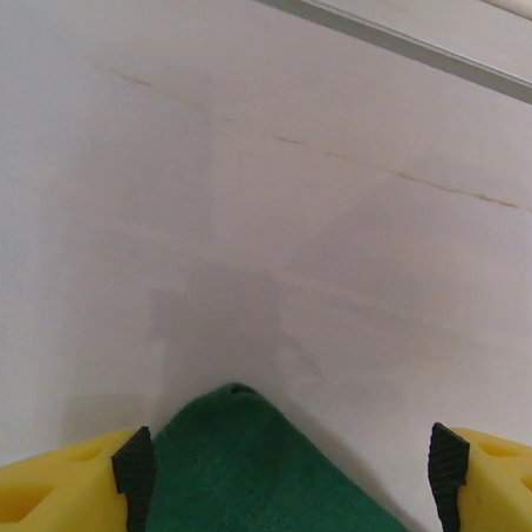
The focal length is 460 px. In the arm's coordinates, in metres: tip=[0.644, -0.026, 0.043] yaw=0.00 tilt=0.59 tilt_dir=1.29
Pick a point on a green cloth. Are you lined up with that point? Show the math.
Green cloth: pixel (247, 492)
Going straight down, the gripper lands at: (278, 435)
Error right in the image ≈ -0.007 m
Error up in the image ≈ -0.014 m
Image right, in the arm's axes = (cos(yaw), sin(yaw)) = (cos(0.00), sin(0.00)) = (1.000, 0.000)
Image up, in the arm's axes = (-sin(yaw), cos(yaw)) = (0.000, 1.000)
Move = error right × image right + error up × image up = -0.007 × (1.000, 0.000) + (-0.014) × (0.000, 1.000) = (-0.007, -0.014) m
Goal = tip + move = (0.644, -0.026) + (-0.007, -0.014) = (0.637, -0.040) m
Length of the move = √((-0.007)² + (-0.014)²) = 0.016 m
Lined up (within 0.02 m)? 0.016 < 0.02, so yes
